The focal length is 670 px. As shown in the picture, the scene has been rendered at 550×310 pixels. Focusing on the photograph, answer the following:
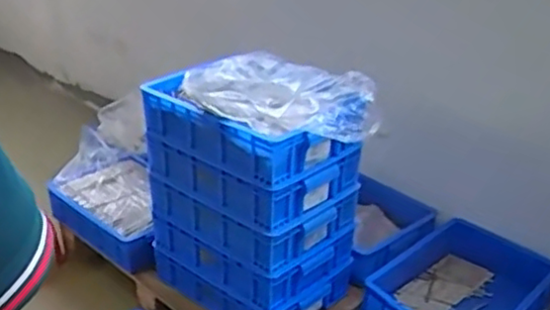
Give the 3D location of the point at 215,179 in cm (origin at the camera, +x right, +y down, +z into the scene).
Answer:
(-12.7, 5.2, 142.5)

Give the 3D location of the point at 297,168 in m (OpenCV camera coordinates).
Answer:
(0.043, 0.027, 1.327)

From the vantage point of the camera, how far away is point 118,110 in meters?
2.357

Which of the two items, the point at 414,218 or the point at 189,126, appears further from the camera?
the point at 414,218

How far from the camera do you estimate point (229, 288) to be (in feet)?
4.971

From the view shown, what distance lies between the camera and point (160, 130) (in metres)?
1.506

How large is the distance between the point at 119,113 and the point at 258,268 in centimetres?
113.3

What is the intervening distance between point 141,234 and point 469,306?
2.721ft

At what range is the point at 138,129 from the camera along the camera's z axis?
225.1 centimetres

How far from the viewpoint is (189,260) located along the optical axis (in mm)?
1605

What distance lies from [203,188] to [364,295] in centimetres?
47.1

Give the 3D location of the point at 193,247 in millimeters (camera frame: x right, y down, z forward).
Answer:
(-192, 216, 1570)

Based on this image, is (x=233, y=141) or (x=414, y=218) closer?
(x=233, y=141)

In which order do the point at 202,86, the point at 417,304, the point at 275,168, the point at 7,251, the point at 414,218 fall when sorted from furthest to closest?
the point at 414,218, the point at 417,304, the point at 202,86, the point at 275,168, the point at 7,251

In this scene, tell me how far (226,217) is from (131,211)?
20.28 inches

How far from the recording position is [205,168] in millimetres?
1438

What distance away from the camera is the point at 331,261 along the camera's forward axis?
1572 millimetres

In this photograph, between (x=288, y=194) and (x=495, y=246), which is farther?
(x=495, y=246)

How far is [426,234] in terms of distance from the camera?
179.3 cm

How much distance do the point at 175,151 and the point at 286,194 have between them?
0.984 feet

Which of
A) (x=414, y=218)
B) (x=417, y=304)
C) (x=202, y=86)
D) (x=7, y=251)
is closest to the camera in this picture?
(x=7, y=251)

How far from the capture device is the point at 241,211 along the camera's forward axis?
4.594 ft

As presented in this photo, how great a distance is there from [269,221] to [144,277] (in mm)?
530
